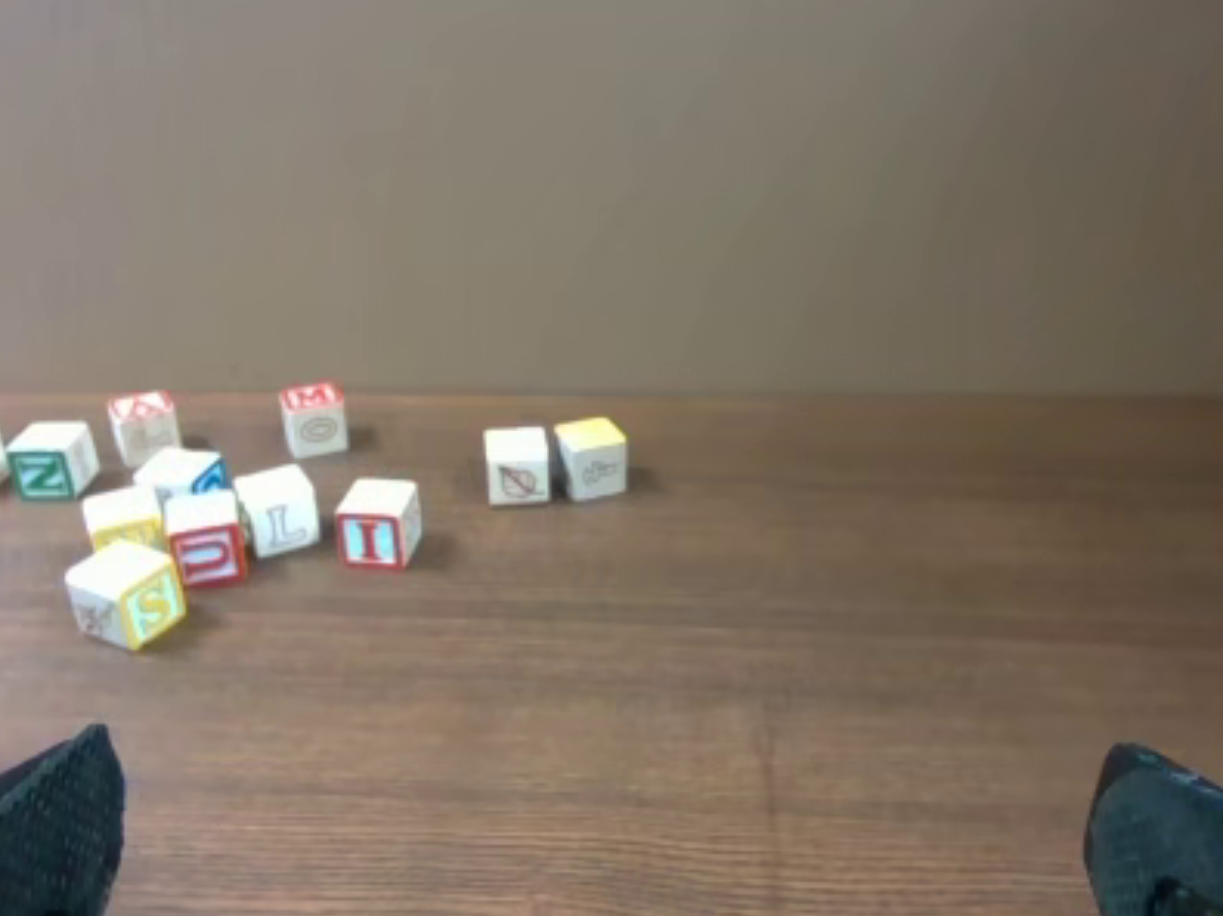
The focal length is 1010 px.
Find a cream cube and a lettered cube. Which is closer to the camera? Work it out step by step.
Cream cube: pixel (277, 490), depth ≈ 46.1 cm
Lettered cube: pixel (125, 586), depth ≈ 39.3 cm
Comparison: 39.3 < 46.1
Closer: lettered cube
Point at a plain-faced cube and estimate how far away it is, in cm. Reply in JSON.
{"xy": [592, 444], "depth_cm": 50.6}
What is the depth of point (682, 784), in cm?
34.1
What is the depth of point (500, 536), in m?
0.48
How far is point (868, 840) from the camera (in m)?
0.32
